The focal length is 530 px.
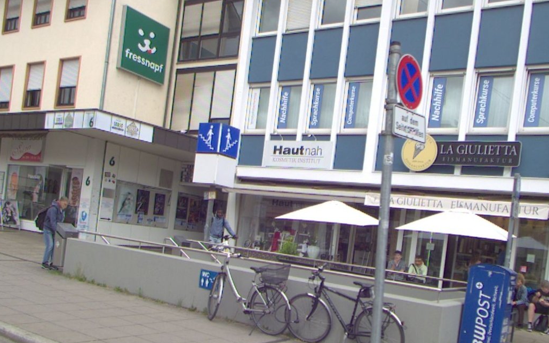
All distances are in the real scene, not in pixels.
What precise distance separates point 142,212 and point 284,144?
5.85 m

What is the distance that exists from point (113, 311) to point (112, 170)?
10717 millimetres

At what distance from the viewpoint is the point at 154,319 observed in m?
7.46

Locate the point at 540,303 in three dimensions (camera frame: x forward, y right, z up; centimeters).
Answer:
(1173, 611, -292)

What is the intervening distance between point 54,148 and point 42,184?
1373mm

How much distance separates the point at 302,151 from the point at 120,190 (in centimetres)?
649

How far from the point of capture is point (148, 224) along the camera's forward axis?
19.1 metres

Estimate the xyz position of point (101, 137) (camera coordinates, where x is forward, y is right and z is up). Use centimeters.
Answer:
(1695, -546, 98)

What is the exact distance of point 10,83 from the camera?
21.5m

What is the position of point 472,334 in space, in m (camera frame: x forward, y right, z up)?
(6.86, 2.68, -2.12)

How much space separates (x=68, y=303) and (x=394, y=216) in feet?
38.9

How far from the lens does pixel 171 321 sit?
748cm

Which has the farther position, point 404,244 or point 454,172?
point 404,244

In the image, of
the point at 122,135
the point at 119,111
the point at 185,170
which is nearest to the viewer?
the point at 122,135

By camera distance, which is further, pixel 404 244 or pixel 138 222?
pixel 138 222

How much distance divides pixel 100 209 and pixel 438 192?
10627mm

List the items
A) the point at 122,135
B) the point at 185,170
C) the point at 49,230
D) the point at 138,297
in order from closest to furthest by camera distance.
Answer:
the point at 138,297
the point at 49,230
the point at 122,135
the point at 185,170

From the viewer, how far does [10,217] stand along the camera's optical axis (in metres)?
18.7

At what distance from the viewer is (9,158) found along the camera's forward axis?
20116 mm

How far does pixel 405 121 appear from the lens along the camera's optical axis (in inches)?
164

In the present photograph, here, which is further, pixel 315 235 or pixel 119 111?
pixel 119 111

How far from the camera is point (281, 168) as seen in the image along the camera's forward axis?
54.9 feet

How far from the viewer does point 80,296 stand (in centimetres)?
849
